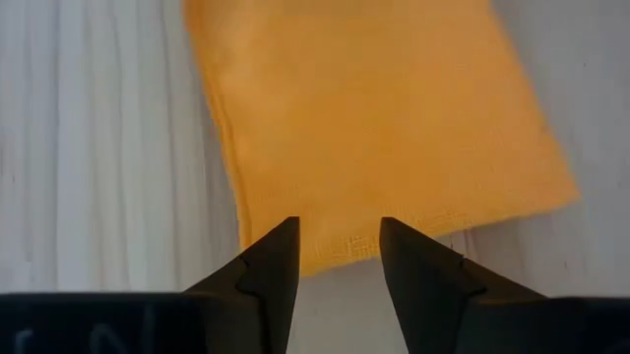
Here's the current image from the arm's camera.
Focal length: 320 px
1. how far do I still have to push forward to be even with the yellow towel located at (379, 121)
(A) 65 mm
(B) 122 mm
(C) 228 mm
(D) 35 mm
A
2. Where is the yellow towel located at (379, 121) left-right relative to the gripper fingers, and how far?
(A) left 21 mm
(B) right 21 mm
B
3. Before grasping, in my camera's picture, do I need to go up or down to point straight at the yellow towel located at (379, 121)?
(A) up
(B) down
A
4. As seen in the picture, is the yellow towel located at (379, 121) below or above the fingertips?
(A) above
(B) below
A
